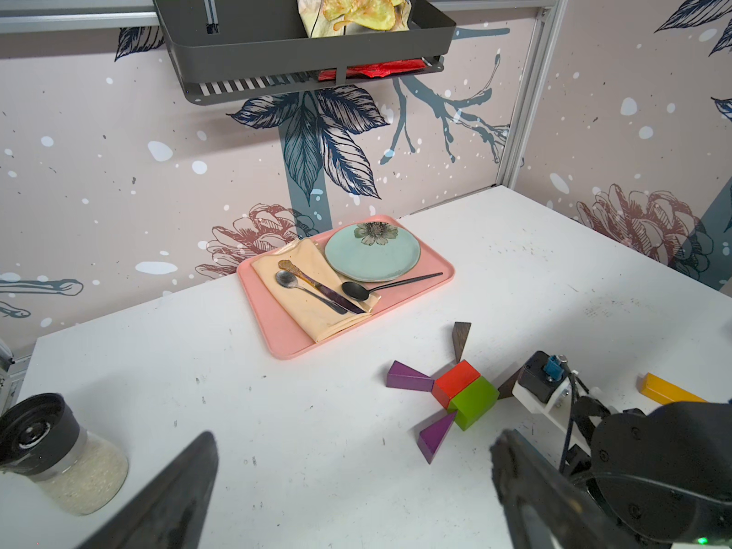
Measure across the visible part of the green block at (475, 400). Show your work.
True span ≈ 6.4 cm
Edge pixels: (456, 417), (492, 385)
Apparent span = √((492 - 456)² + (417 - 385)²) = 48 px
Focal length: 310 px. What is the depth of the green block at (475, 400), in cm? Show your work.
Distance from the camera = focal length × true span / apparent span = 310 × 6.4 / 48 = 41.3 cm
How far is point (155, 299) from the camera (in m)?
0.586
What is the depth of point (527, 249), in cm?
67.4
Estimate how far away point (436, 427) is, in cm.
36.8
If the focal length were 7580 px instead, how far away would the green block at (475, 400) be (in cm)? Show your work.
Distance from the camera = focal length × true span / apparent span = 7580 × 6.4 / 48 = 1010.7 cm
